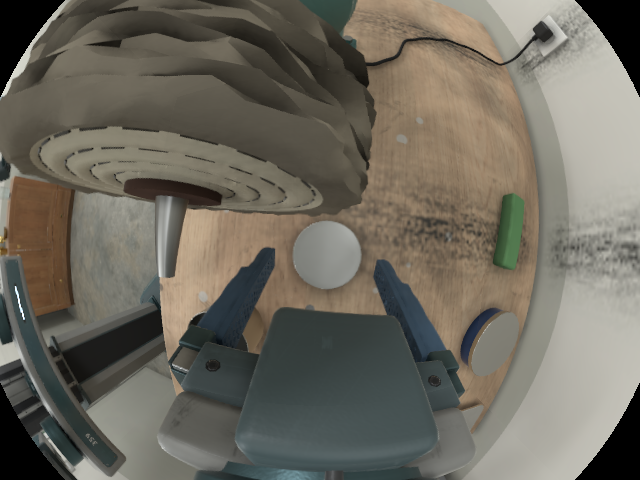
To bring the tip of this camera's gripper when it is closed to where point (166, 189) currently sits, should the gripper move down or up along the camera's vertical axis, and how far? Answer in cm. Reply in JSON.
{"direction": "up", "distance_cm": 3.4}

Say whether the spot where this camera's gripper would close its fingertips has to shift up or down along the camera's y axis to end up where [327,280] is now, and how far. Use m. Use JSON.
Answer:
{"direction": "down", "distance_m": 0.026}

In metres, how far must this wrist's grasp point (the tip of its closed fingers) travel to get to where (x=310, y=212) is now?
0.073

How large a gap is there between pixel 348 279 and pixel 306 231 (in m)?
0.070

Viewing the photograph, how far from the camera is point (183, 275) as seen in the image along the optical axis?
0.236 metres

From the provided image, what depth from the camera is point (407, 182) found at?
0.235 metres

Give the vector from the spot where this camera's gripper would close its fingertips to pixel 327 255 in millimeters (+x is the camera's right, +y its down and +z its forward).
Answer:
(4, -2, 59)

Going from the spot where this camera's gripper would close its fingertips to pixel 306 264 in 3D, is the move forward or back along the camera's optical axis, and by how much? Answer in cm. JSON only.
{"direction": "forward", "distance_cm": 5.9}

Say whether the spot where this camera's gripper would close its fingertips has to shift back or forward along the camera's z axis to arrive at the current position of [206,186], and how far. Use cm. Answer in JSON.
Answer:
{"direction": "back", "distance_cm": 10.5}

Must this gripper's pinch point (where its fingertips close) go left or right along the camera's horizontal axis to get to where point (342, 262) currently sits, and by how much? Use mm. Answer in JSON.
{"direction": "right", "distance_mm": 20}

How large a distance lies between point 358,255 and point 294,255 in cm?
7.0

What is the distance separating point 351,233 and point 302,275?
7.0 cm

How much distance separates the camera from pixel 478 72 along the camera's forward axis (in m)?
0.234

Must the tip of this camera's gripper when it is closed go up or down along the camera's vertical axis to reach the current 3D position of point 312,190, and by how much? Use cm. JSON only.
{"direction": "up", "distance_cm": 3.4}

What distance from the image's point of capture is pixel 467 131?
235 millimetres

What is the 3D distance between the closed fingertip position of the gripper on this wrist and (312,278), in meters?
0.065

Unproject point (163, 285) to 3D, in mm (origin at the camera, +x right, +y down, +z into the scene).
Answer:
(-221, 64, 236)

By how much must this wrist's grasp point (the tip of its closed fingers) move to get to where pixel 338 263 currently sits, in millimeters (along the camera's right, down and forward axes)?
(16, 7, 59)

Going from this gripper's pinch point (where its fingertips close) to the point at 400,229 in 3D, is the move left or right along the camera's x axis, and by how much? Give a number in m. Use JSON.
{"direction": "right", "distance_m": 0.090}

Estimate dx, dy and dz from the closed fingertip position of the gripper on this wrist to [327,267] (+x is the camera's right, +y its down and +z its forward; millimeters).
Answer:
(4, 11, 59)
